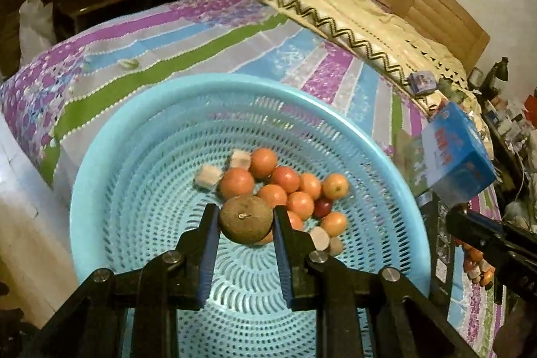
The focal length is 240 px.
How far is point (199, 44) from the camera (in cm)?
47.6
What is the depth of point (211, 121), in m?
0.29
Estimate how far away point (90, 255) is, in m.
0.11
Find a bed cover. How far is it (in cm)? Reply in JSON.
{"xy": [56, 102], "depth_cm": 27.7}
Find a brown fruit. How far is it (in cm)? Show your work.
Location: (246, 217)
Endpoints: (245, 195), (245, 244)
Span in pixels = 244 − 195 = 49 px
Physical span ≈ 2.4 cm
Distance = focal length × physical span ÷ span in pixels = 240 × 2.4 ÷ 49 = 11.8 cm
